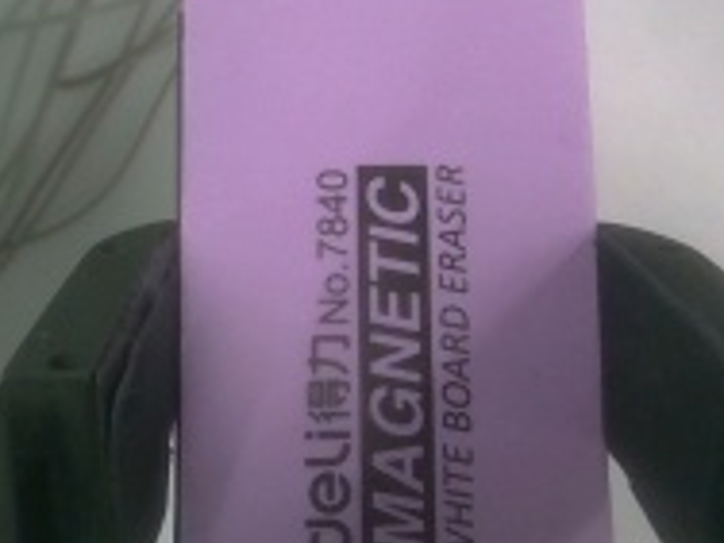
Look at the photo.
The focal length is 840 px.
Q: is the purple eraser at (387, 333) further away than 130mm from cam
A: No
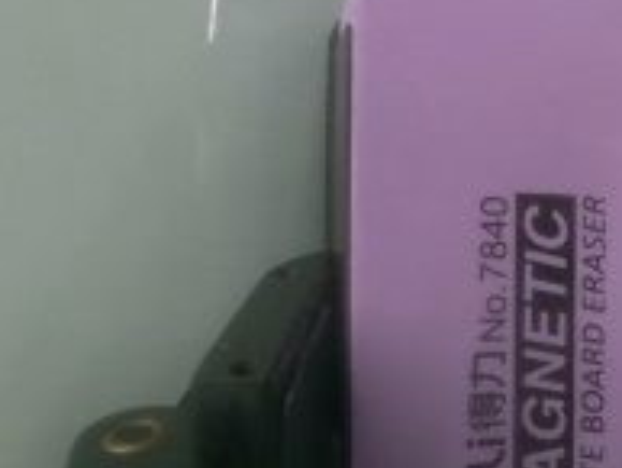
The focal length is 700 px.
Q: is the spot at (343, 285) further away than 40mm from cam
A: Yes
